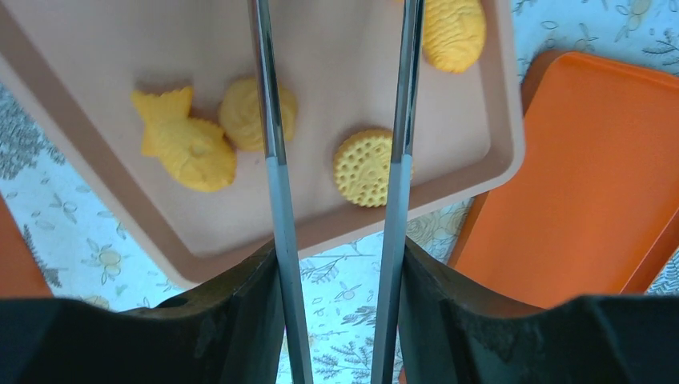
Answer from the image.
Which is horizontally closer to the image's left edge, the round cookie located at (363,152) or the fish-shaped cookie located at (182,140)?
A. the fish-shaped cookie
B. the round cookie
A
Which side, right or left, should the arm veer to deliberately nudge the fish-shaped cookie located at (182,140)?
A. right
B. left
B
